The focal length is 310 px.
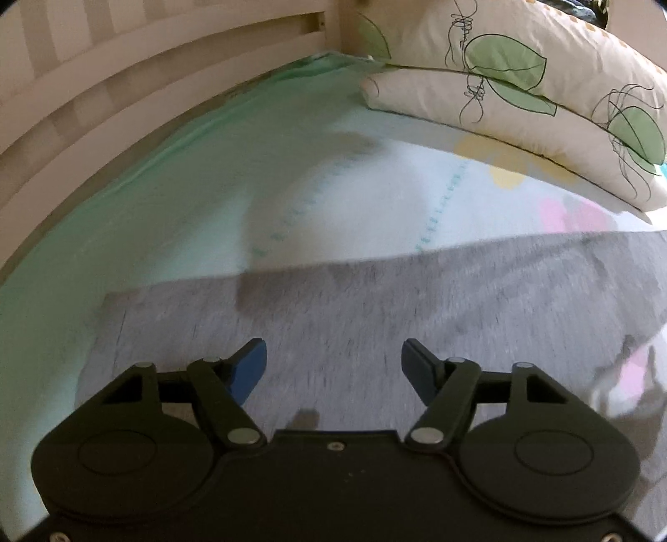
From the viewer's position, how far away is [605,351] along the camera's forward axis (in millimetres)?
222

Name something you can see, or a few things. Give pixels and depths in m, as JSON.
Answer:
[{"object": "slatted wooden bed rail", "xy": [124, 75], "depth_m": 0.374}]

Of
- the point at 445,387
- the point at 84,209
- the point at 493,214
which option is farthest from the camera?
the point at 84,209

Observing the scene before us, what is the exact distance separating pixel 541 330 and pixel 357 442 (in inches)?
10.22

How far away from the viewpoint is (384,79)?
502 mm

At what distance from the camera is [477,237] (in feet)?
1.065

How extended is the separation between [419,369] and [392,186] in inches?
12.38

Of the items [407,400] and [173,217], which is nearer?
[407,400]

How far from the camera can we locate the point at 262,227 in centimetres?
34.5

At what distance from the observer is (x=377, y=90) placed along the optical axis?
1.709 feet

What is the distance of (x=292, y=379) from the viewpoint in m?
0.226

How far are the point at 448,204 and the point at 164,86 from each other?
0.581m

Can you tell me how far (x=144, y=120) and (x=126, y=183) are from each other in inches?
4.88

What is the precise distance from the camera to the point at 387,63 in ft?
1.600

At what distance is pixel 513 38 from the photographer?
31.4 cm

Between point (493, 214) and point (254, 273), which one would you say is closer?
point (254, 273)

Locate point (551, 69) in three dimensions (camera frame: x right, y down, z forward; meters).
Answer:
(0.320, -0.322, 0.316)

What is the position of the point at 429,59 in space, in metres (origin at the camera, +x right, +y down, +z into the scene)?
(0.148, -0.378, 0.425)
